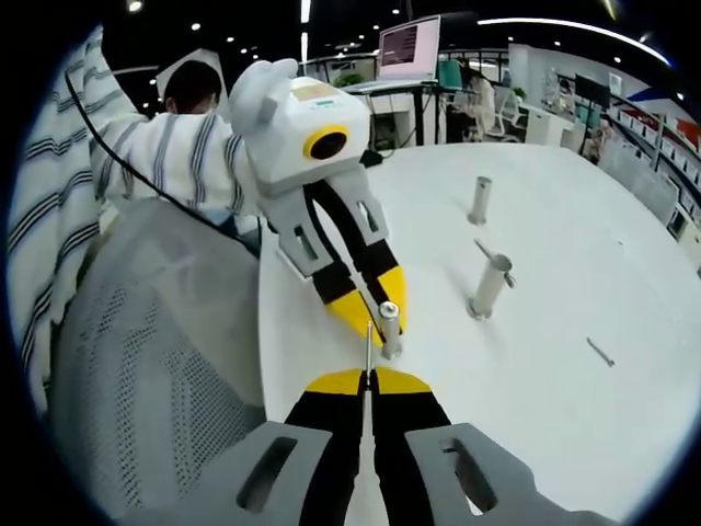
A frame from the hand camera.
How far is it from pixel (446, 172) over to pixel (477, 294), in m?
About 0.308 meters.
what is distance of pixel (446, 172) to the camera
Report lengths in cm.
I'd say 40.4 centimeters.
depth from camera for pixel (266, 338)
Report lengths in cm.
Looks like 20.2 centimeters.
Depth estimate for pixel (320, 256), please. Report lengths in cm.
Looks like 14.7 centimeters.
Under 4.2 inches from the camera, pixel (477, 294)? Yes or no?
no
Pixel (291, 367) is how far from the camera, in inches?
Close to 7.1 inches.
